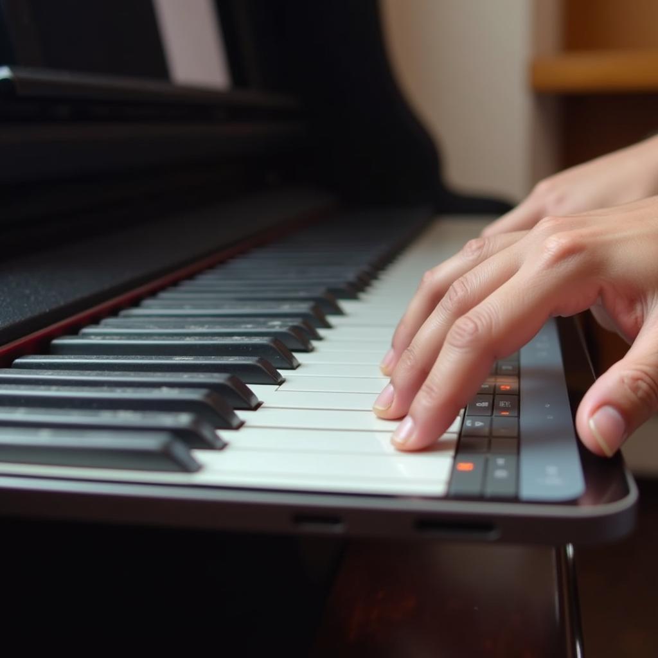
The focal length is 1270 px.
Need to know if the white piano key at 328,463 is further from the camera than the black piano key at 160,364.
no

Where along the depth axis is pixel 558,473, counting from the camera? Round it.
0.33 m

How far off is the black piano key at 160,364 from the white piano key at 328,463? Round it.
0.09 m

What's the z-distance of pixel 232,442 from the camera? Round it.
0.36 m

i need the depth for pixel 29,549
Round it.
0.37 m

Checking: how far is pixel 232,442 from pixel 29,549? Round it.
0.07 m

